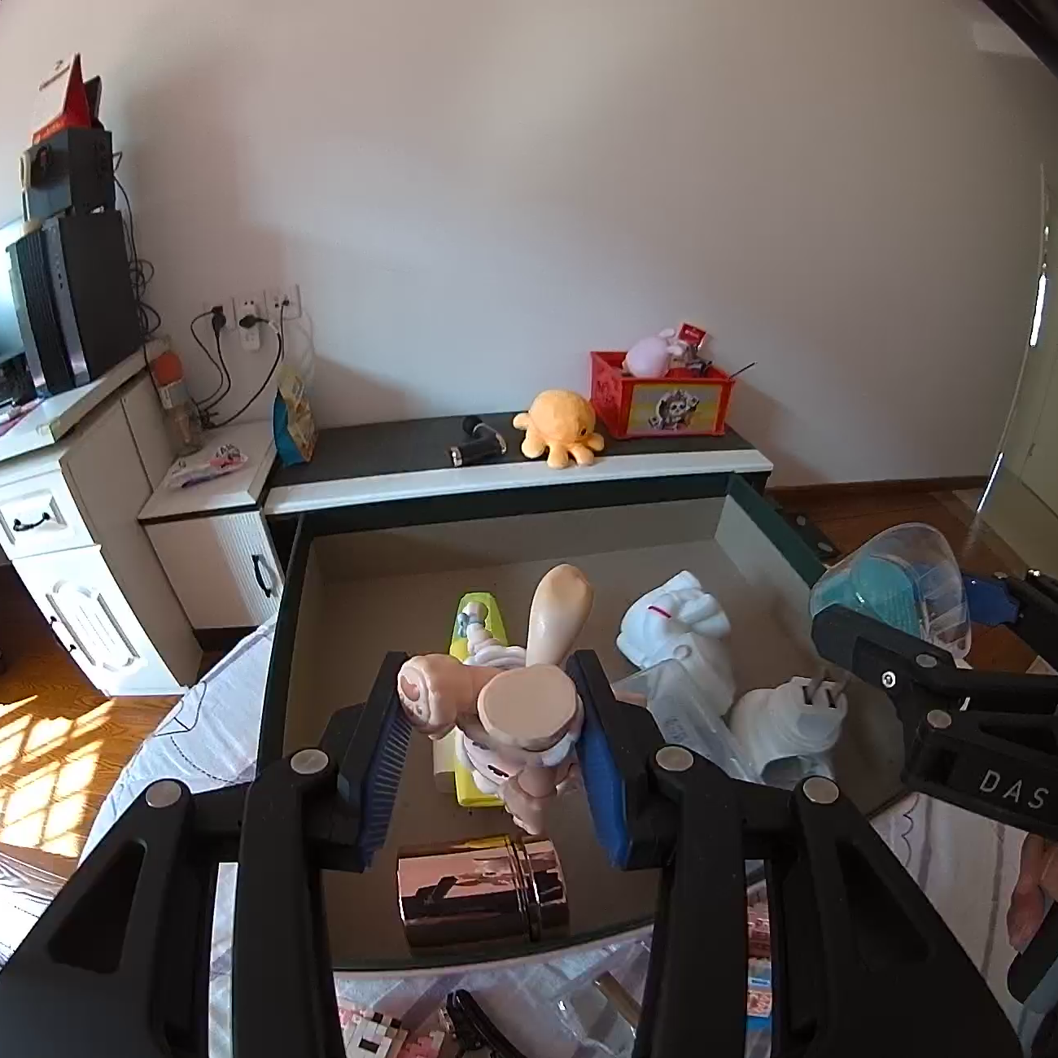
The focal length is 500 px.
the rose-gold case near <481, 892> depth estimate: 12.7 centimeters
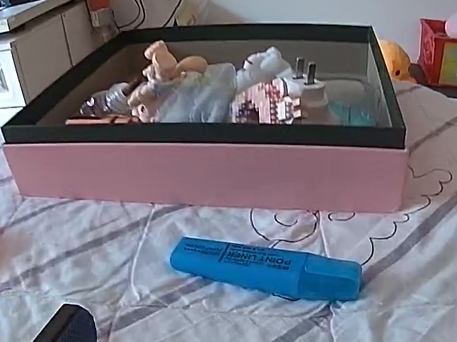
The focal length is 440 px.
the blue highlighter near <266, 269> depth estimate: 21.7 centimeters
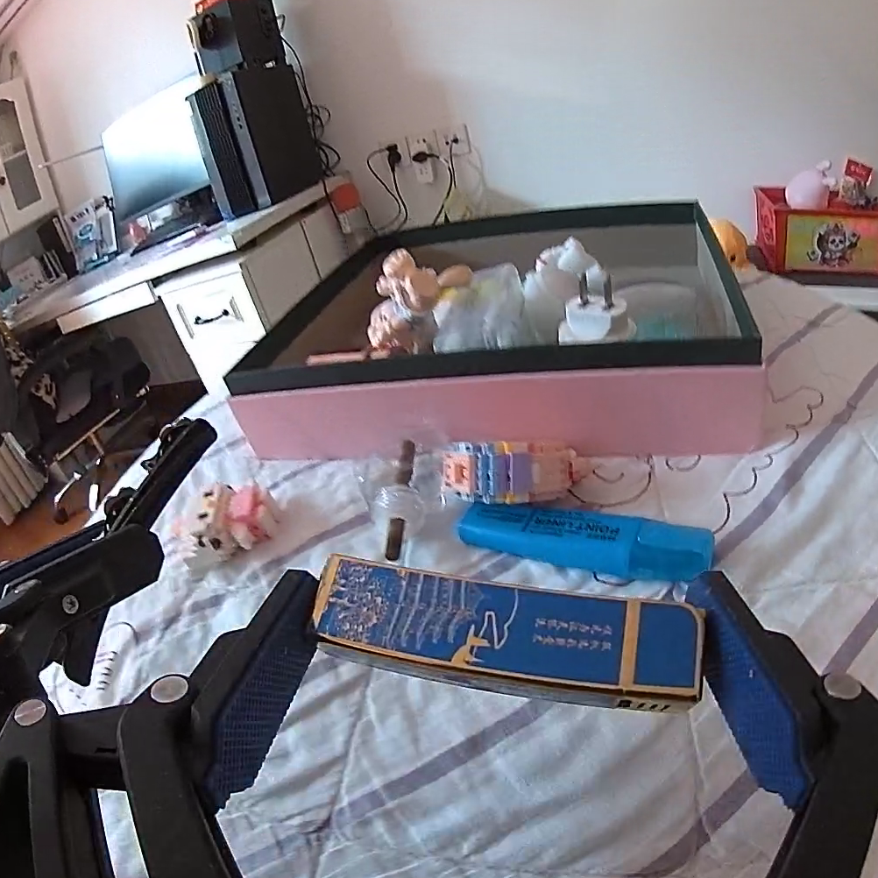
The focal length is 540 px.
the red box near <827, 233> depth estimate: 100.6 centimeters
